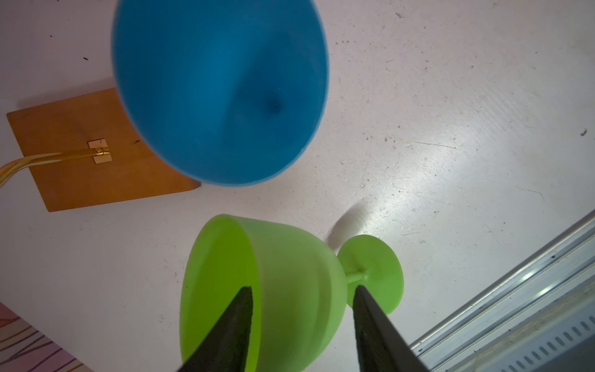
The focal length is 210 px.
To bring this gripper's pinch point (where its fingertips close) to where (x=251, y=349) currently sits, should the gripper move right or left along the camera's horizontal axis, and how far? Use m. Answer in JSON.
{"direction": "left", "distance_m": 0.024}

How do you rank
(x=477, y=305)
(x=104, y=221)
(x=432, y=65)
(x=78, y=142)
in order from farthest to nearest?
(x=104, y=221), (x=477, y=305), (x=78, y=142), (x=432, y=65)

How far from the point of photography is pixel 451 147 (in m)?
0.230

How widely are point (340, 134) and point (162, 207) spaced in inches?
9.84

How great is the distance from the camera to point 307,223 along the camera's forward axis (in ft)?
0.875

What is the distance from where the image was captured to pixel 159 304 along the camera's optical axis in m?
0.322

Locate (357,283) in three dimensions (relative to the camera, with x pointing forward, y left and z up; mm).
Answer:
(201, -56, -91)

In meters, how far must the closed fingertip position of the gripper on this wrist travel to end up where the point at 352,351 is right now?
0.289

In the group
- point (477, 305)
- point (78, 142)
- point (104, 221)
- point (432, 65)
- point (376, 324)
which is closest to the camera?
point (376, 324)

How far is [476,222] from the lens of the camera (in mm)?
246

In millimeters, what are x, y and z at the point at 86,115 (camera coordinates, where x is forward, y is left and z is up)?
(241, 247, 73)

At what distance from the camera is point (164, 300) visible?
31.9 centimetres

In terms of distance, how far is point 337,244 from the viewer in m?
0.270

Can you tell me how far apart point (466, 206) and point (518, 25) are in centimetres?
17.3

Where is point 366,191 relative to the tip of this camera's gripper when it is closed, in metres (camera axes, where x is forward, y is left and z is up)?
(0.156, -0.081, 0.041)

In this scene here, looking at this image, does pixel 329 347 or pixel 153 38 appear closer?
pixel 153 38

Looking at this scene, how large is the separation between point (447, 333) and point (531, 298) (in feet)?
0.357

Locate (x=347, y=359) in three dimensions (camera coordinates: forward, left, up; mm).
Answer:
(311, -71, -247)

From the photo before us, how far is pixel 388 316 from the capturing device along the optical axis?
287mm

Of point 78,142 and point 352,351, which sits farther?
point 352,351

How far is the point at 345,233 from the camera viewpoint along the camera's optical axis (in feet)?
0.869

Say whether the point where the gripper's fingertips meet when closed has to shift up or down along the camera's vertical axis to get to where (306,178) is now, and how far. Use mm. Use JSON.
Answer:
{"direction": "up", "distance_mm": 55}

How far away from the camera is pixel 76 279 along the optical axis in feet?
1.070

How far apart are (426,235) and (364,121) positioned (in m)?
0.151

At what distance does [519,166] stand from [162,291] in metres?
0.488

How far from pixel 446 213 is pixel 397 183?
68 millimetres

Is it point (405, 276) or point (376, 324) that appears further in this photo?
point (405, 276)
